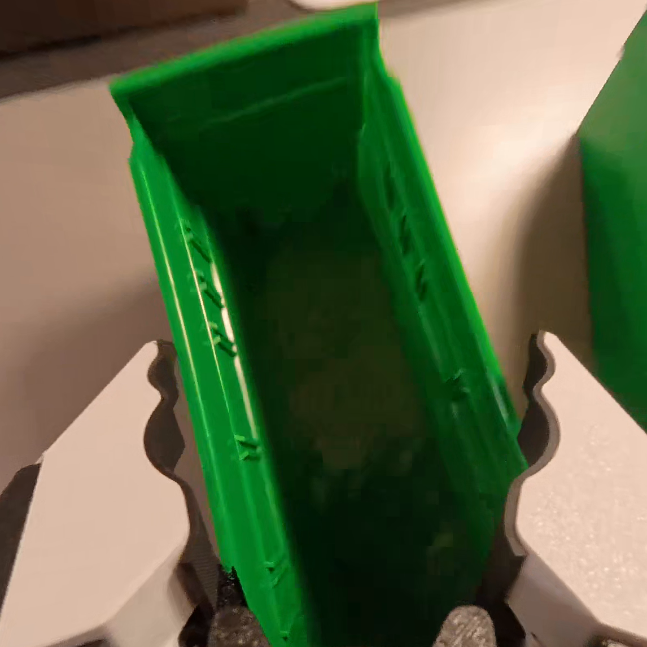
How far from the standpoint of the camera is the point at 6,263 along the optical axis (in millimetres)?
270

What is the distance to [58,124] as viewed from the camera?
30.3cm

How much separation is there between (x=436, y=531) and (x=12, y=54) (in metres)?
0.38

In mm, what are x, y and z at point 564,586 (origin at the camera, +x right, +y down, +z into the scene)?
(34, 37, 57)

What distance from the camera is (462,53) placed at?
1.110ft

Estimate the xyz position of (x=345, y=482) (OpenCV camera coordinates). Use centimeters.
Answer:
(1.3, 8.2, 21.9)

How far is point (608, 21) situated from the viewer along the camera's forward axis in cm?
35.6

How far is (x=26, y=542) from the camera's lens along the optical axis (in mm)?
70

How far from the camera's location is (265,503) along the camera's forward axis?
6.73 inches

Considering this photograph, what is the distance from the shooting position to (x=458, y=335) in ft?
0.52

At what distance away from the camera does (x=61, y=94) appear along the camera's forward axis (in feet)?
1.02

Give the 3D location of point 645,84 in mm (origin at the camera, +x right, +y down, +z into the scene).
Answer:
(169, -121, 243)

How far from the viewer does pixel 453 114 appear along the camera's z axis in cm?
32.0
